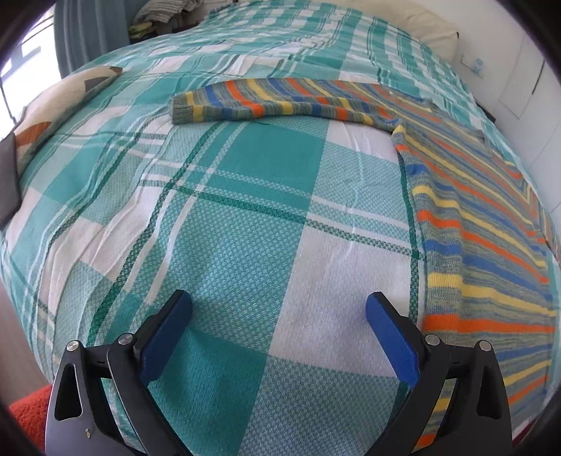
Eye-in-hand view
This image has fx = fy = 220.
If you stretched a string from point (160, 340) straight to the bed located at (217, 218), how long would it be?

7.8 cm

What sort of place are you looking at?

You are looking at a bed, probably in a bedroom.

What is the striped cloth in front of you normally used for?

Covering up and keeping warm

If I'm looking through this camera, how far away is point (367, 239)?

12.9 cm

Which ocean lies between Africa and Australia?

The Indian Ocean lies between Africa and Australia.

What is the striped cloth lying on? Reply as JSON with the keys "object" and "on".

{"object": "striped cloth", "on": "bed"}

